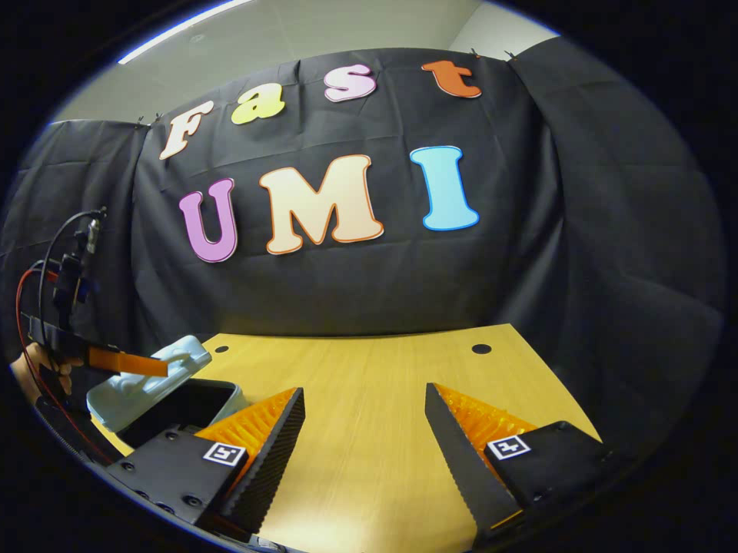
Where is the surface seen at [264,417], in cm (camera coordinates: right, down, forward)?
(-5.5, 8.5, 10.2)

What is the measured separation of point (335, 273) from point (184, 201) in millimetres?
700

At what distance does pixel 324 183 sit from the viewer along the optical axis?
70.6cm

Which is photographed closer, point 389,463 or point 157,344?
point 389,463

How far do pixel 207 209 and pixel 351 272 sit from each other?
0.605 meters

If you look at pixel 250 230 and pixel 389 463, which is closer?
pixel 389 463

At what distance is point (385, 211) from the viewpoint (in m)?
0.709

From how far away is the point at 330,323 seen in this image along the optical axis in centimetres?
78.9

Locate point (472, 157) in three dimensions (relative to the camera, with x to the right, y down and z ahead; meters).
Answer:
(0.335, -0.439, 0.657)

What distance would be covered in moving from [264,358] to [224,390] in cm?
30.2

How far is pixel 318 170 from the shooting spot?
70.2cm

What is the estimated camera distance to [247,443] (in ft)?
0.245

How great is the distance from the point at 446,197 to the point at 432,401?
0.686 meters

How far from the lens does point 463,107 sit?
626 mm

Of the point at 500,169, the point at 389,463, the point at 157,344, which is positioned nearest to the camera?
the point at 389,463

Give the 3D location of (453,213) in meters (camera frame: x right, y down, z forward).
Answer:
(0.258, -0.216, 0.692)

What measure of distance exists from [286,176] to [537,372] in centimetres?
96.6

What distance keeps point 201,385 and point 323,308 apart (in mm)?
471

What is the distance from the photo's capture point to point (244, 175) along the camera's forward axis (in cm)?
71.2

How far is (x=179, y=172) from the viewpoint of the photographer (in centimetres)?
71.8

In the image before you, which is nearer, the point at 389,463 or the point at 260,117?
the point at 389,463

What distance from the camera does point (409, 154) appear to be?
676 mm

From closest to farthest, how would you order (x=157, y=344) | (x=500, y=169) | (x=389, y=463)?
1. (x=389, y=463)
2. (x=500, y=169)
3. (x=157, y=344)
